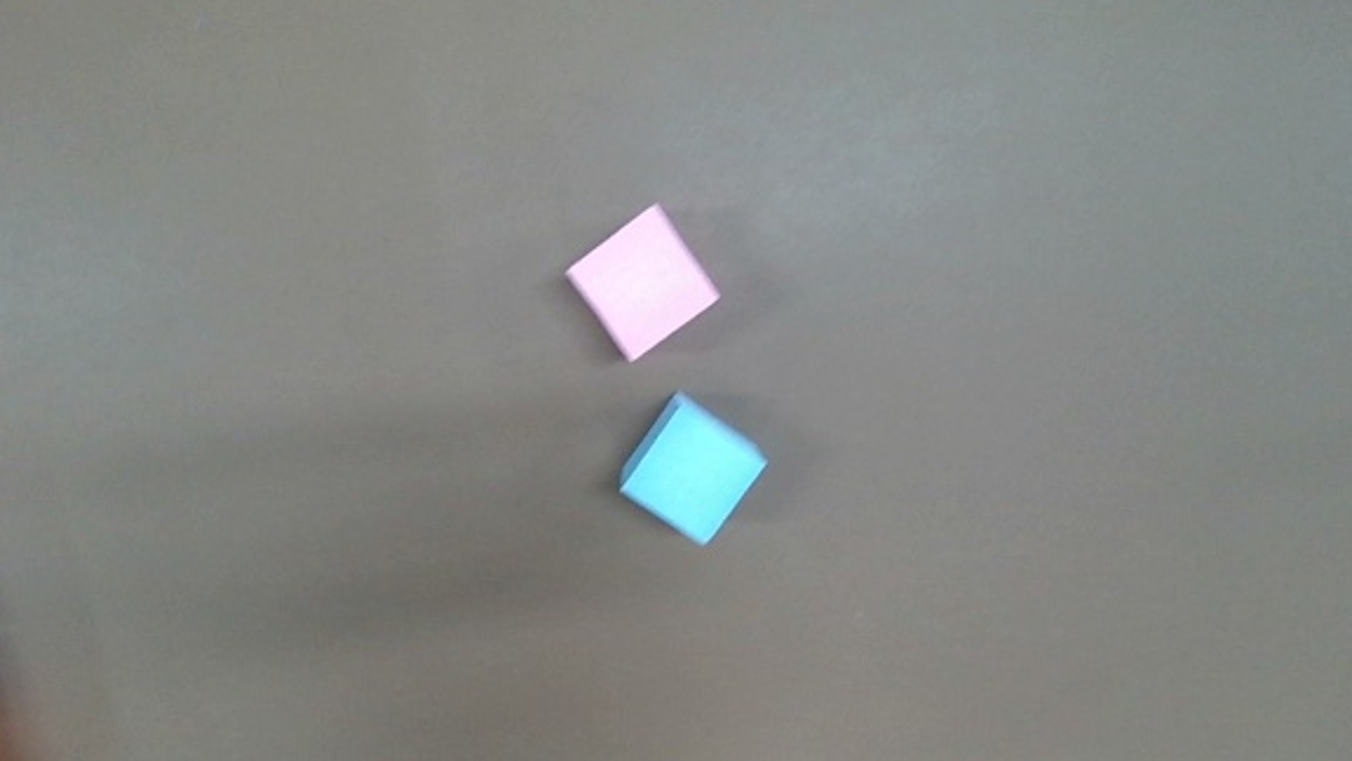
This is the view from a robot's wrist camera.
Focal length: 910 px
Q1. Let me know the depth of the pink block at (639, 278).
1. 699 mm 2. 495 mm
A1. 2

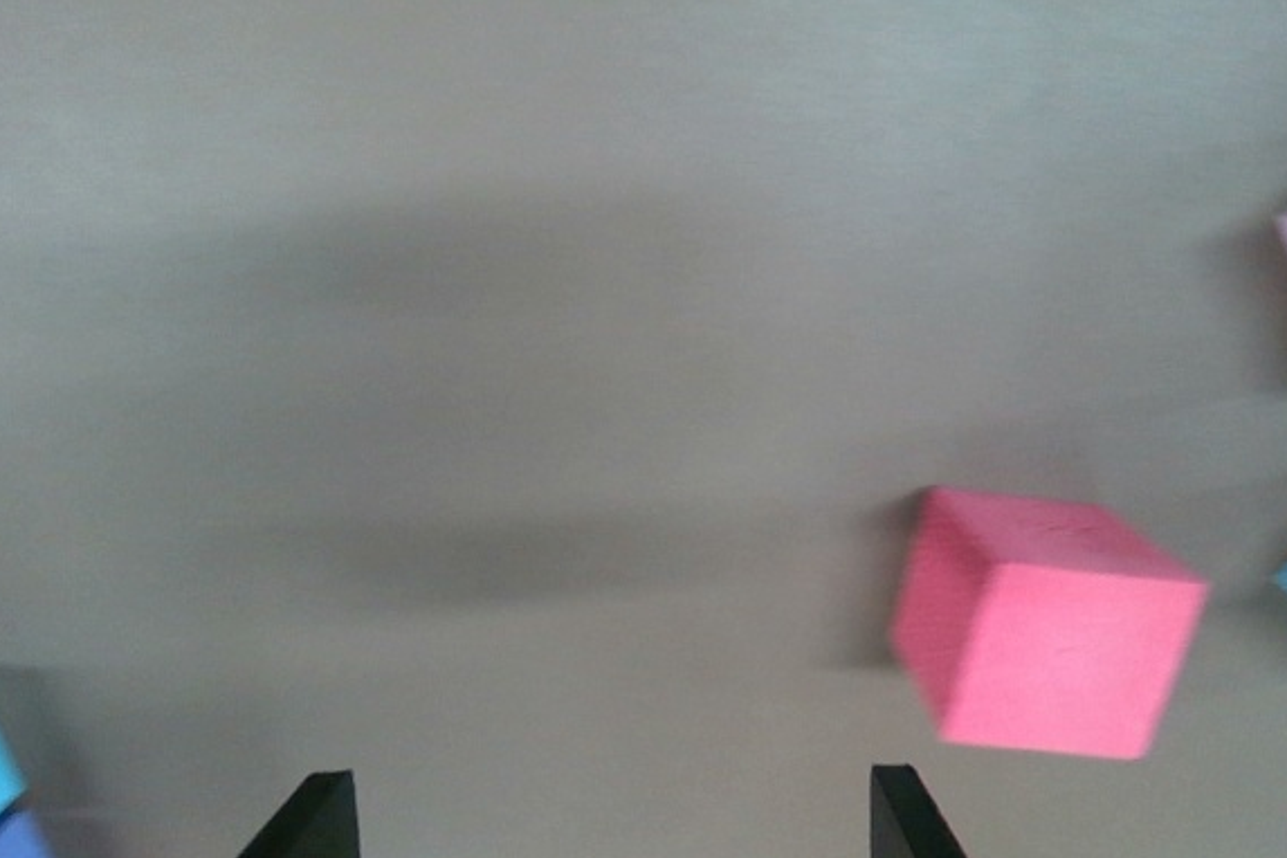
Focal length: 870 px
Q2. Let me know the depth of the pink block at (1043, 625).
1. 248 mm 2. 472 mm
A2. 1

